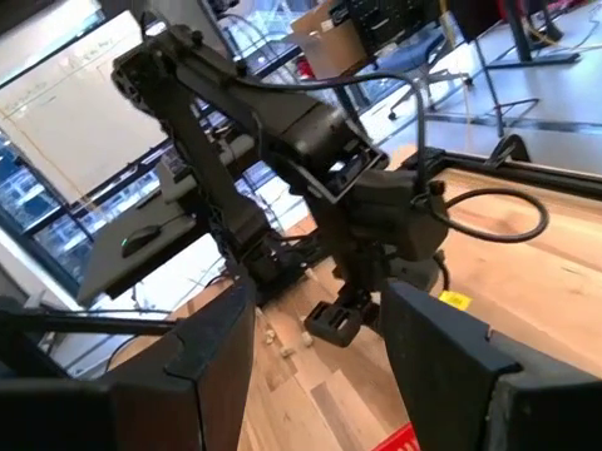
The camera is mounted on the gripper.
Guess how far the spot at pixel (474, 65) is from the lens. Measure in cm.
Looks like 335.4 centimetres.
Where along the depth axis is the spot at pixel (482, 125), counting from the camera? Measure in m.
The spot at pixel (482, 125) sits about 2.687 metres away.
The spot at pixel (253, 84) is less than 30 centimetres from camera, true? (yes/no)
No.
